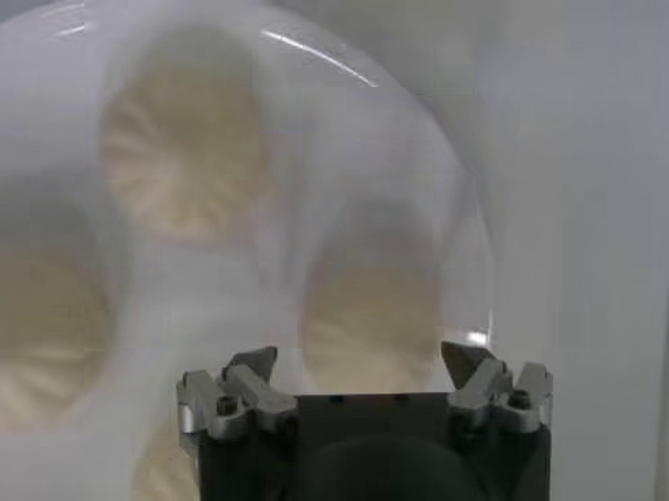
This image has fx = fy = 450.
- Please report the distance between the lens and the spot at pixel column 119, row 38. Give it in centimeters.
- 21.3 centimeters
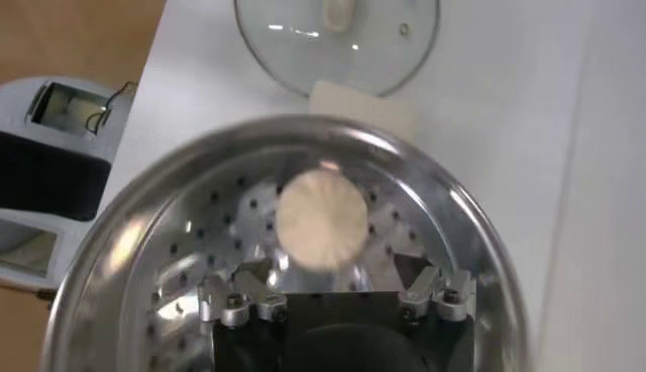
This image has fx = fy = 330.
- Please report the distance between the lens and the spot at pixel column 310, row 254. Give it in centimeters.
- 25.9 centimeters
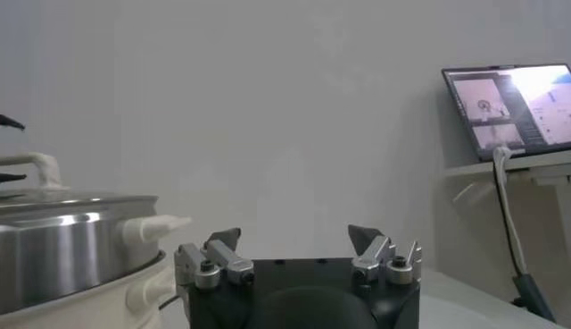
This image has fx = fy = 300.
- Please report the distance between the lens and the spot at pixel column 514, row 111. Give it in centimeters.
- 66.6 centimeters
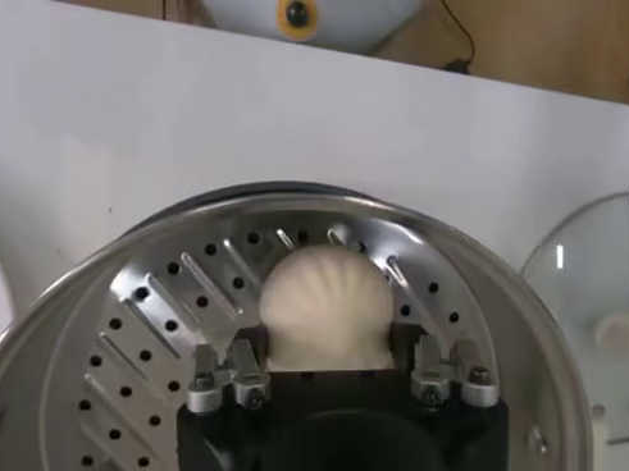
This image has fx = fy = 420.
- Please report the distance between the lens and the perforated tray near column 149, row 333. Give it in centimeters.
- 24.0 centimeters
